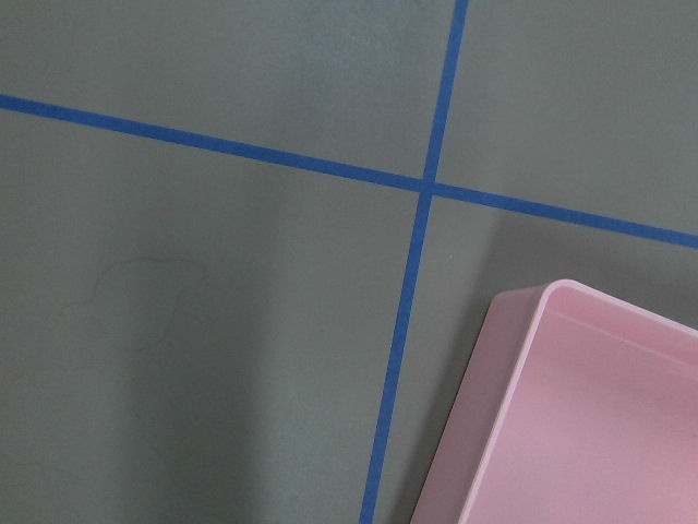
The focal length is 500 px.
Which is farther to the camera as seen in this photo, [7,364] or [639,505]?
[639,505]

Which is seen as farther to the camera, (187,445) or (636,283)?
(636,283)

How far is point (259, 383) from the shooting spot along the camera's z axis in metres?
0.379

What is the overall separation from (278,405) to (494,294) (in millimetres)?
186

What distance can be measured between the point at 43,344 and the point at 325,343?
207 millimetres

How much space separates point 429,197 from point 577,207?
119mm

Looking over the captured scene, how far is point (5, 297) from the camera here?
367 mm

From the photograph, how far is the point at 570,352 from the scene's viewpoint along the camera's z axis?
392 millimetres

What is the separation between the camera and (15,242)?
1.209 feet

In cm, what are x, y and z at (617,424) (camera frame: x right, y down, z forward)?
(20.9, 12.8, 39.4)

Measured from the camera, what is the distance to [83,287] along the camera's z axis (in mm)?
371

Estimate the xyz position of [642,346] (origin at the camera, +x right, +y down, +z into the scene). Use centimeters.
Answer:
(22.8, 6.7, 39.3)

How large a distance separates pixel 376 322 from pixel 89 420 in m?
0.223

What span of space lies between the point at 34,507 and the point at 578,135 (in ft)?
1.633

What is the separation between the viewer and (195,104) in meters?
0.379

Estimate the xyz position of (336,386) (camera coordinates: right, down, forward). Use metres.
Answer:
(-0.011, 0.096, 0.382)

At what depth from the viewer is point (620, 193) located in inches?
15.75

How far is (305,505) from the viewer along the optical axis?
379 mm

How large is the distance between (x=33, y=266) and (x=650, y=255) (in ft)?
1.551

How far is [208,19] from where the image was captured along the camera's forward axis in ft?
1.248

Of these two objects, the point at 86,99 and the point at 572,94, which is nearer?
the point at 86,99
